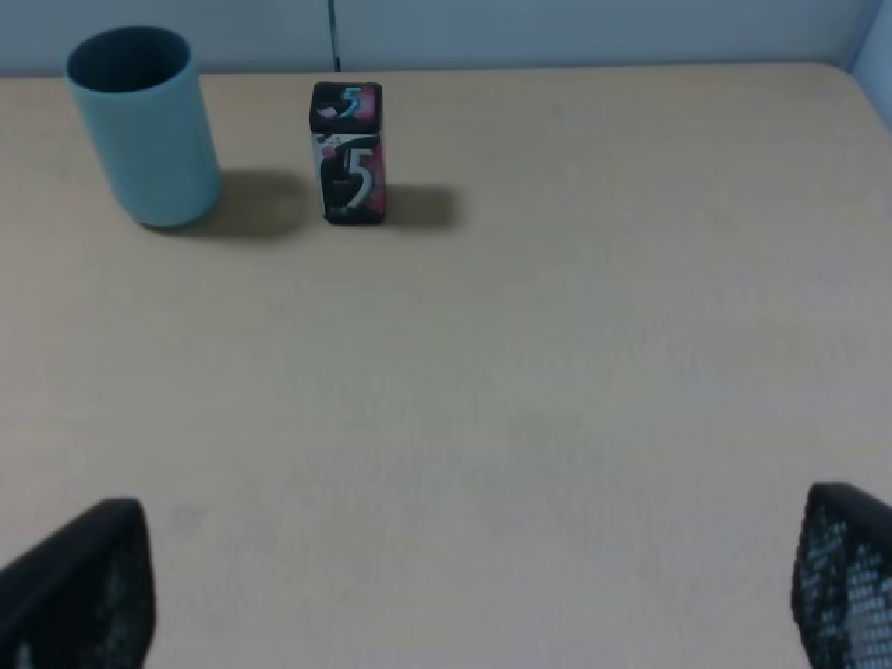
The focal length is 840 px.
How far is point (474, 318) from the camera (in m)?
0.498
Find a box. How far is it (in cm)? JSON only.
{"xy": [347, 152], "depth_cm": 50.6}
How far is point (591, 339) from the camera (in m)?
0.486
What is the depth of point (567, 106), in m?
0.630
